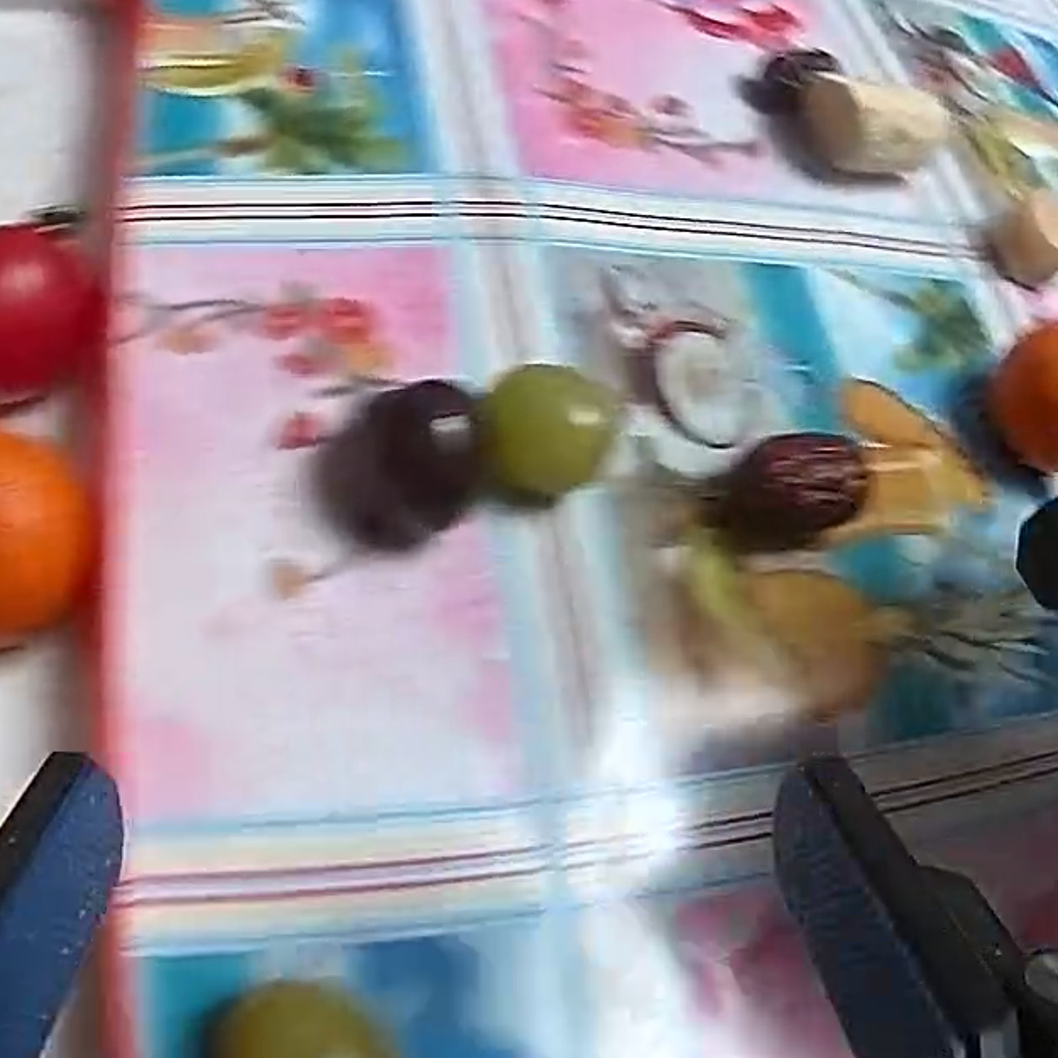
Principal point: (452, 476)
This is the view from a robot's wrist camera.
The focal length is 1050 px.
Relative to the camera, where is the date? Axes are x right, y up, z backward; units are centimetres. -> (6.8, 0.1, -19.8)
